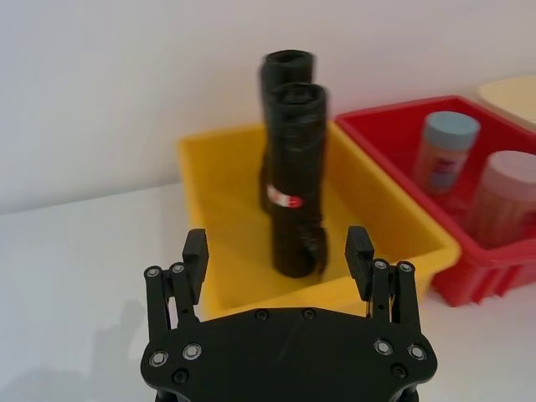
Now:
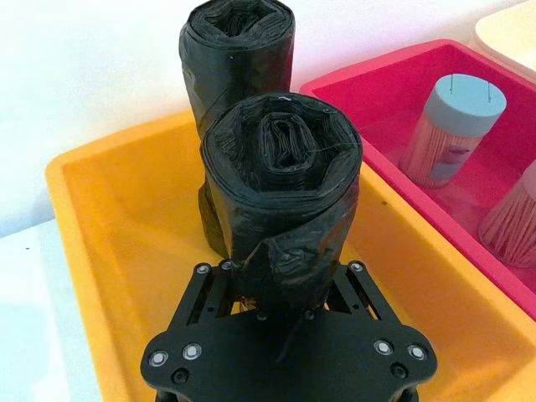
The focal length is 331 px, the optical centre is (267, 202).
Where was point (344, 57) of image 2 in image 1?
[375, 104]
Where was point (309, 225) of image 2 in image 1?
[293, 120]
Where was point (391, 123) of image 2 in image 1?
[412, 154]
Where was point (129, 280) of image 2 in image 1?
[209, 220]
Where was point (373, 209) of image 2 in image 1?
[369, 185]
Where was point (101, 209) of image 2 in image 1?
[200, 178]
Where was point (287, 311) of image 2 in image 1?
moved
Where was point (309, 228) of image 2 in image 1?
[293, 121]
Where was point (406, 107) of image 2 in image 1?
hidden
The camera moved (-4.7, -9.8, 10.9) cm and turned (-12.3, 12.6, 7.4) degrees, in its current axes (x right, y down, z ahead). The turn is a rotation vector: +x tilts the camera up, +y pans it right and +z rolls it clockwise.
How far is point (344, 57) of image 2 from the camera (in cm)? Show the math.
In image 1: (375, 104)
Lens distortion: small
Without the rotation = (375, 104) rotated by (12.3, -12.6, -7.4) degrees = (286, 17)
Disparity in x = 286 - 344 = -58 px
Pixels from centre = 286 - 267 = 19 px
Depth = (focal length * move right - pixels from centre * move ahead) / disparity = (331 * (-4.7) - 19 * 10.9) / (-58) = (-1555.7 - 207.1) / (-58) = -1762.8 / (-58) = 30.4 cm
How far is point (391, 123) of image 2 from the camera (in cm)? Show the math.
In image 1: (412, 154)
Lens distortion: small
Without the rotation = (412, 154) rotated by (12.3, -12.6, -7.4) degrees = (326, 70)
Disparity in x = 326 - 391 = -65 px
Pixels from centre = 326 - 267 = 59 px
Depth = (focal length * move right - pixels from centre * move ahead) / disparity = (331 * (-4.7) - 59 * 10.9) / (-65) = (-1555.7 - 643.1) / (-65) = -2198.8 / (-65) = 33.8 cm
